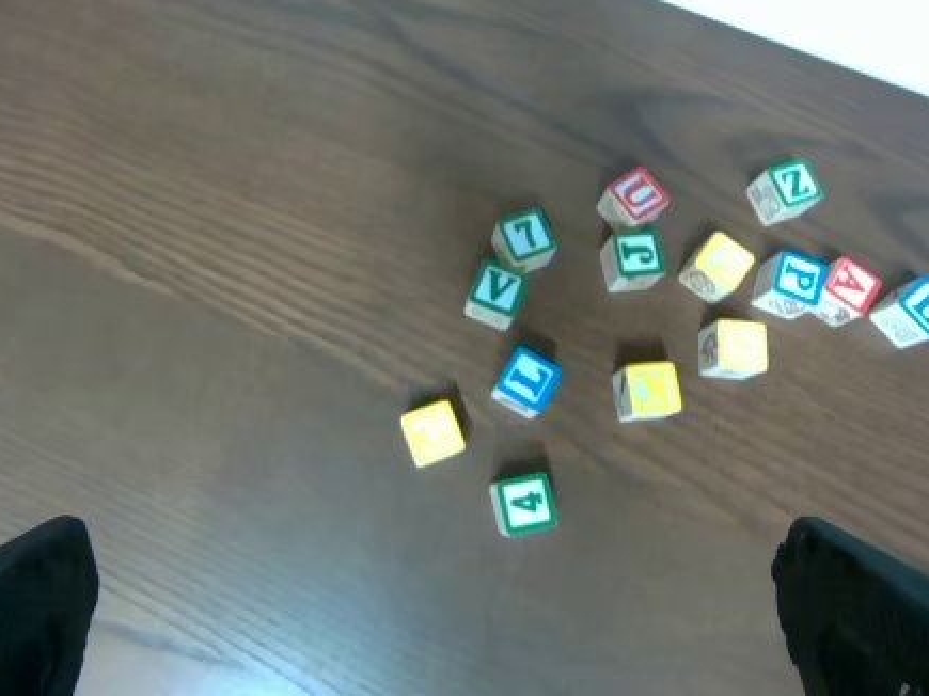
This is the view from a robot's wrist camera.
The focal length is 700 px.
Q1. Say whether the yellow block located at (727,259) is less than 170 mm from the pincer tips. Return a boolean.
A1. false

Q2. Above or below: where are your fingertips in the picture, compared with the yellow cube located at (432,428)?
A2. below

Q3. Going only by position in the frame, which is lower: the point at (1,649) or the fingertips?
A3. the point at (1,649)

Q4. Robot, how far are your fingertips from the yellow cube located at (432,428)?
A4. about 309 mm

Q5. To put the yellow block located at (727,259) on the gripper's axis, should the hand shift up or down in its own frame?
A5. down

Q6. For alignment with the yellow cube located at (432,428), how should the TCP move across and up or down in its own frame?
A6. 1 mm right, then 165 mm down

